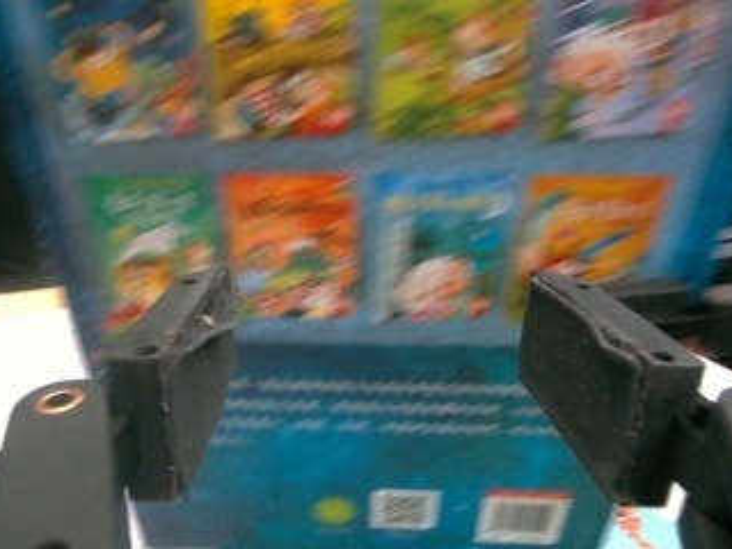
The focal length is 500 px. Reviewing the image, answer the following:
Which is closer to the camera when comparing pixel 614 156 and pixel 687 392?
pixel 687 392

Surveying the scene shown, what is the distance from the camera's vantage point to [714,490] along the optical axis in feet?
0.218

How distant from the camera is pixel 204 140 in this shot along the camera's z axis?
0.139 meters

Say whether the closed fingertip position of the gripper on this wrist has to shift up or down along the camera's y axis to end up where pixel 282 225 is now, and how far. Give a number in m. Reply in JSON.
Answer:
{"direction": "up", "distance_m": 0.022}

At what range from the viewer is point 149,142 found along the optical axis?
0.139m

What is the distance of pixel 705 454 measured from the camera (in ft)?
0.225

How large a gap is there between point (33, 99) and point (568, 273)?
0.168m

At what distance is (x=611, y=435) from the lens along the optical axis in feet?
0.257

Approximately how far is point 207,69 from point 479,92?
75mm

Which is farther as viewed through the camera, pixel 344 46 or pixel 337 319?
pixel 337 319

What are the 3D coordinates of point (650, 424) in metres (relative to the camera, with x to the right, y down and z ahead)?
(0.041, 0.021, 0.074)

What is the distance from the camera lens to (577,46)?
13.8cm

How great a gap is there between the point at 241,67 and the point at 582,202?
0.106 metres

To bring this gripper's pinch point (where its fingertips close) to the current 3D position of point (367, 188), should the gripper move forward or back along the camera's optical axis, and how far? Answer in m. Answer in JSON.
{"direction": "forward", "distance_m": 0.032}

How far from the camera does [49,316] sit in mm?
395

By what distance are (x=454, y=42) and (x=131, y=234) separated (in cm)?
11.0

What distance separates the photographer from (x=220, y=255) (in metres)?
0.152

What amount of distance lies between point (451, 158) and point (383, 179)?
0.020 metres

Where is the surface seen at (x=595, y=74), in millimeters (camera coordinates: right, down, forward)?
(63, -55, 141)

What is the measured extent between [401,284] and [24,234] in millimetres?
1666

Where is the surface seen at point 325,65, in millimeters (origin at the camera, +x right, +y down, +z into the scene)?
(-11, -56, 131)

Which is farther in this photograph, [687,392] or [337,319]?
[337,319]

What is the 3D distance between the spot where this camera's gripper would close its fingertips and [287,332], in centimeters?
5.4

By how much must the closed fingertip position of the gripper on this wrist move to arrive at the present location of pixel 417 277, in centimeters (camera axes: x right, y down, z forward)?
(1.4, -0.7, 4.1)

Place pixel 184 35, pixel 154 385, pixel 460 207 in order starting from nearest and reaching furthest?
pixel 154 385
pixel 184 35
pixel 460 207

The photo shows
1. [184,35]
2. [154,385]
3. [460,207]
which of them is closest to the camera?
[154,385]

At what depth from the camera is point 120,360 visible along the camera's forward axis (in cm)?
6.6
